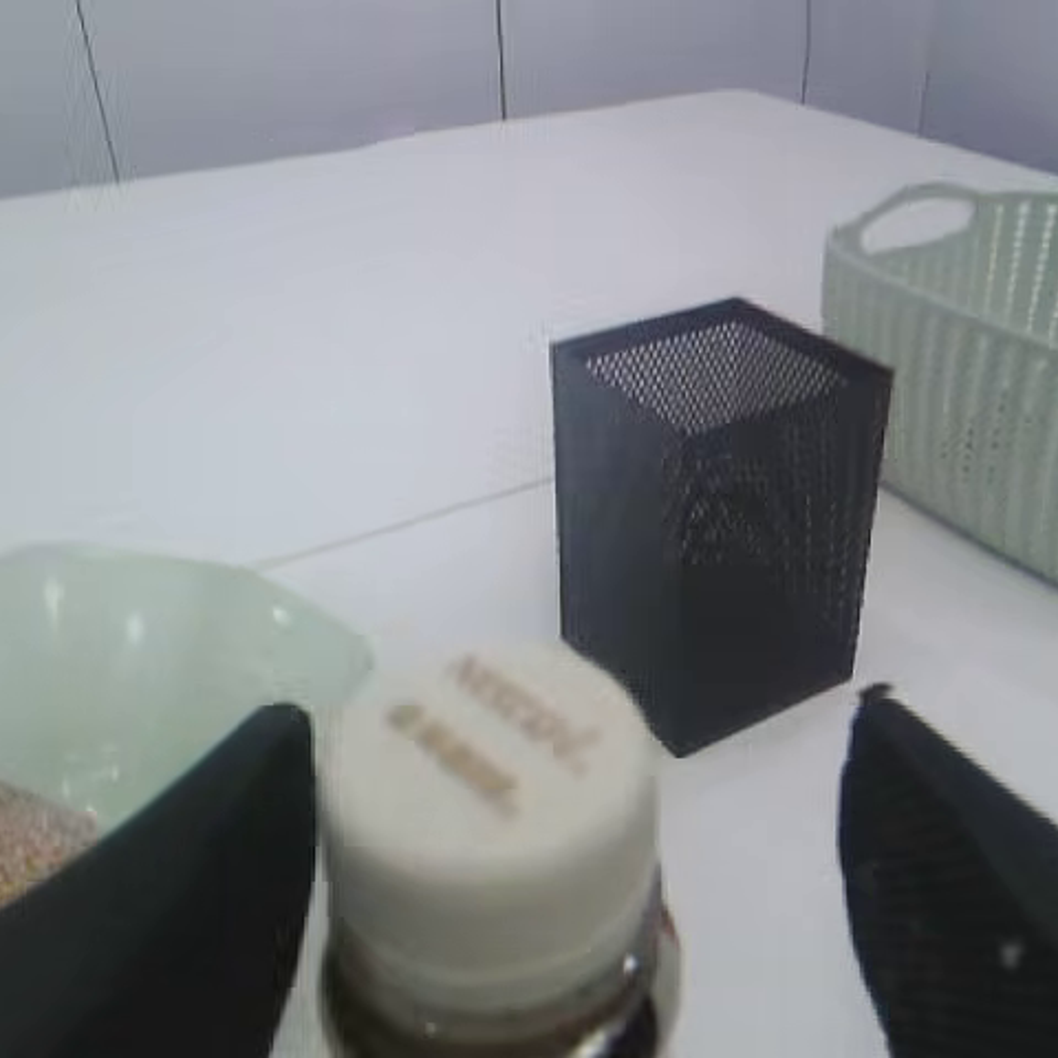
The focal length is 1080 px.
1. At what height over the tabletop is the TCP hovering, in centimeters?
14.7 centimeters.
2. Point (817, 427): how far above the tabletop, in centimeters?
9.7 centimeters.
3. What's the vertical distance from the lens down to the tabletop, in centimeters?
23.6 centimeters.
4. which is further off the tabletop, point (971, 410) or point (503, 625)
Point (971, 410).
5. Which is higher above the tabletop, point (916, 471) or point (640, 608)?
Point (640, 608).
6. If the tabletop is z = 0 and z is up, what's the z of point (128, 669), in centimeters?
2.7 centimeters.
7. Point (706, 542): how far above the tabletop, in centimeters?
7.0 centimeters.
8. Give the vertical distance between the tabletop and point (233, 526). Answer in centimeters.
0.0 centimeters.
